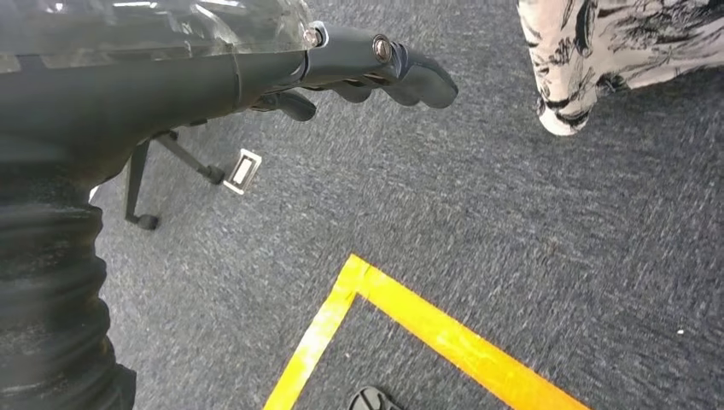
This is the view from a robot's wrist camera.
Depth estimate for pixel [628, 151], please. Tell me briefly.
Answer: Pixel [628, 151] appears at a camera distance of 40.4cm.
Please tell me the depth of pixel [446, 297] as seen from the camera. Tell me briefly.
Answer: The depth of pixel [446, 297] is 45.2cm.
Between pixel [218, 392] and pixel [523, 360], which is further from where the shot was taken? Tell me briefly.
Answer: Ranking pixel [523, 360] and pixel [218, 392] by depth, the farther comes out as pixel [218, 392].
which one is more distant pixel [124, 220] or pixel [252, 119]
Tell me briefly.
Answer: Checking pixel [124, 220] against pixel [252, 119], the farther from the camera turns out to be pixel [124, 220].
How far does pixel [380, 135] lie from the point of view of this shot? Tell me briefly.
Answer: The distance between the lens and pixel [380, 135] is 56.9cm.
